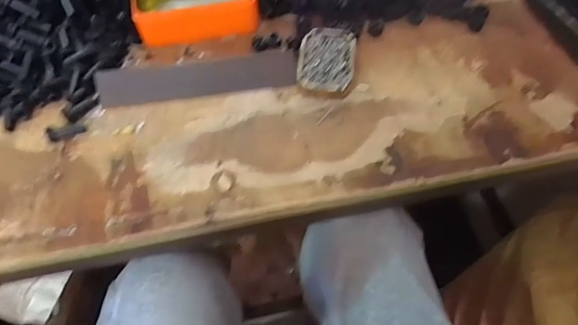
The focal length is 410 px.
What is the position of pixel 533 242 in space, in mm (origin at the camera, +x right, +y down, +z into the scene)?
(336, 110, 562)

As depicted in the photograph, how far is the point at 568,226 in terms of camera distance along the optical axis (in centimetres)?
53.4

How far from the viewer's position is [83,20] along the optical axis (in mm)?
492

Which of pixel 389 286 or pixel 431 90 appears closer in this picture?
pixel 389 286

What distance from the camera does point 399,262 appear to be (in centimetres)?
41.7

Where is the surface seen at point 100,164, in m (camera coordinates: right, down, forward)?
(-0.191, 0.002, 0.414)

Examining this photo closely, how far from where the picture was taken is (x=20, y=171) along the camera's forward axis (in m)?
0.413

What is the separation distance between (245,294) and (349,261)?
27.13 inches

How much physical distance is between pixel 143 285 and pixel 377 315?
0.764ft

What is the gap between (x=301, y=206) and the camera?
1.288ft

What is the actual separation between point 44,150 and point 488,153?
459 mm

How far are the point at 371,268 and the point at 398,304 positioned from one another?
0.141ft

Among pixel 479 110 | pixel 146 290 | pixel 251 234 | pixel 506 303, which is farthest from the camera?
pixel 251 234

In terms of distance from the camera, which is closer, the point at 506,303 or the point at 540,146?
the point at 540,146

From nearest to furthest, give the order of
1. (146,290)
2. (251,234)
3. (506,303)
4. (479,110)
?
1. (146,290)
2. (479,110)
3. (506,303)
4. (251,234)

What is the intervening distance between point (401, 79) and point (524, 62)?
141 mm

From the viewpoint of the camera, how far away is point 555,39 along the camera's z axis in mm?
493

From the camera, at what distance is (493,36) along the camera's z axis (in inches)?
19.38

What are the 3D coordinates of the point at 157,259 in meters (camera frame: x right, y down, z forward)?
(-0.136, 0.100, 0.421)

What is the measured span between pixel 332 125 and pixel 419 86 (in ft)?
0.378

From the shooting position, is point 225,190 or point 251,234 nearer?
point 225,190

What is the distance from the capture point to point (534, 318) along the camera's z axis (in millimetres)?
526

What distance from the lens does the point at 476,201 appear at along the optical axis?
3.321ft
